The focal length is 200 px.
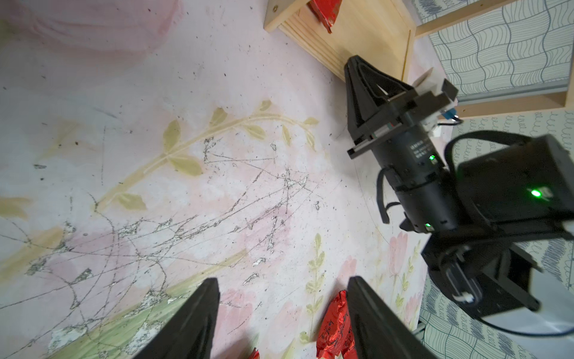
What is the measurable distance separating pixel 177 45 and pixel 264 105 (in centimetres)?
9.3

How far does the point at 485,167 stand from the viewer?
0.172 meters

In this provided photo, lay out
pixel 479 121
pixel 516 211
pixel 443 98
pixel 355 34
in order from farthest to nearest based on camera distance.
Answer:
pixel 479 121
pixel 355 34
pixel 443 98
pixel 516 211

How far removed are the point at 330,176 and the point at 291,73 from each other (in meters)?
0.147

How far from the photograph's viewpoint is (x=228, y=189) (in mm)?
209

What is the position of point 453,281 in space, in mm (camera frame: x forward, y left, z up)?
(203, -171, -101)

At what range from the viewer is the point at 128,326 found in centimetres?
16.6

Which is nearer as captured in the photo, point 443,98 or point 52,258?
point 52,258

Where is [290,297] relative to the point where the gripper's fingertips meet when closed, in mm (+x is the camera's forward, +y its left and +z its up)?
(181, -10, -107)

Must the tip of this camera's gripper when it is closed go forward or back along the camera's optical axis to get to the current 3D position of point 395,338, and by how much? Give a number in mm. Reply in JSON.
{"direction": "back", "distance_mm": 34}

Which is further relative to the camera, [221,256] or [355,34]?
[355,34]

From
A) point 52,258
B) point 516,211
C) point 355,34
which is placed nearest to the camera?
point 52,258

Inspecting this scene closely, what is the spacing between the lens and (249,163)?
22.1 cm

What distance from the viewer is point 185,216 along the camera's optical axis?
7.31 inches

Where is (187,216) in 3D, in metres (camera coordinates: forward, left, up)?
(0.187, 0.089, -0.036)

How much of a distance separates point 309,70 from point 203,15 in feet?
0.440

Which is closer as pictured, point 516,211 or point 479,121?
point 516,211

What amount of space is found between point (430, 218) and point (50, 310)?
32.5 cm

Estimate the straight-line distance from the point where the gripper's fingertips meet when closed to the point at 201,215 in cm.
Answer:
12.7

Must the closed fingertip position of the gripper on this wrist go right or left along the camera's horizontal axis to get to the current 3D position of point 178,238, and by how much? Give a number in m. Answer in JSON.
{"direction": "left", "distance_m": 0.096}

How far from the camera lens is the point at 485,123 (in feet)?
2.223

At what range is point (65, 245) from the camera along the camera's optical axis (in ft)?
0.458

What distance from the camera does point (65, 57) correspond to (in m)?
0.132

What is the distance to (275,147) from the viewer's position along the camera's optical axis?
0.788ft

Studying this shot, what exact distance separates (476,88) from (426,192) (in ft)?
2.405

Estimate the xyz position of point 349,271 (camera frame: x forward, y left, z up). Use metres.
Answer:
(0.361, -0.119, -0.163)

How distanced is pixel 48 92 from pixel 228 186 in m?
0.137
